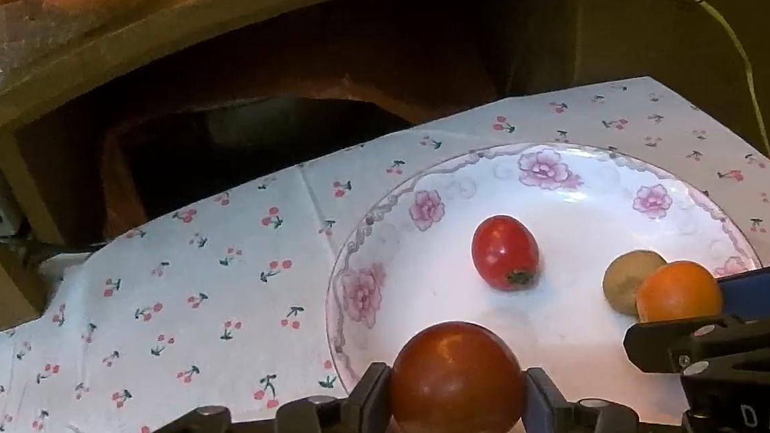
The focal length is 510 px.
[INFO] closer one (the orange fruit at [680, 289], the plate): orange fruit
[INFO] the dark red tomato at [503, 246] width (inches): 1.1
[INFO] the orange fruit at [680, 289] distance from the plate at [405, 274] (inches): 4.8
